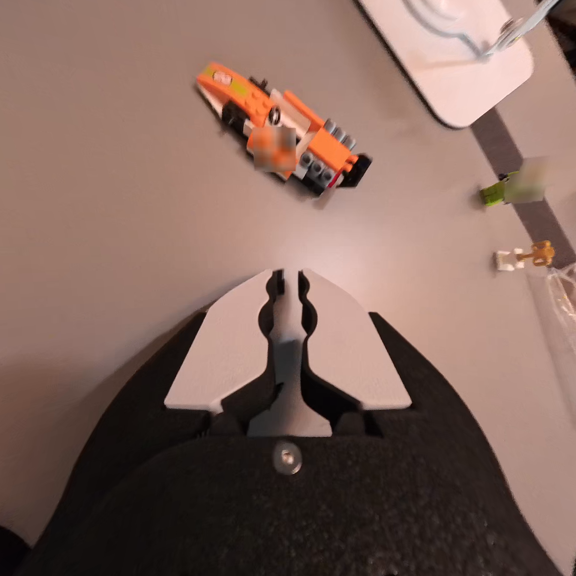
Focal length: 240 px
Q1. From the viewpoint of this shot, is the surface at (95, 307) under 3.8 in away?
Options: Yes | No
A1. No

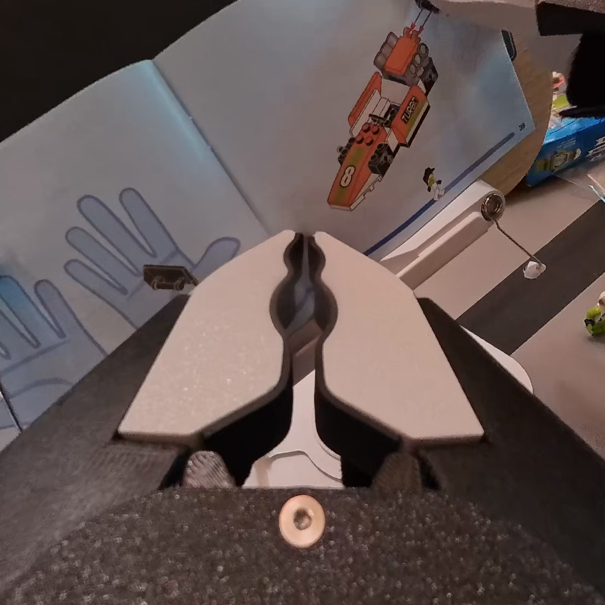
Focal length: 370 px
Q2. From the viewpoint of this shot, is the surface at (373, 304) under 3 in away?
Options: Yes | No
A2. No

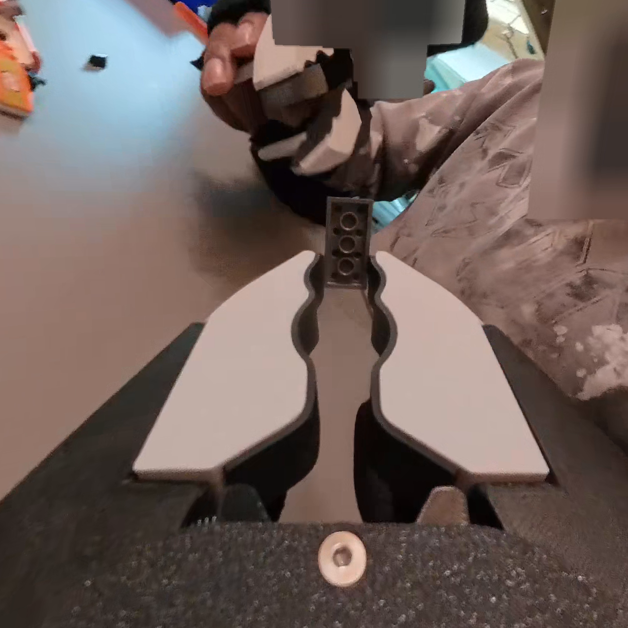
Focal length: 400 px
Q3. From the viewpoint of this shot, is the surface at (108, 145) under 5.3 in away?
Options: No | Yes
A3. No

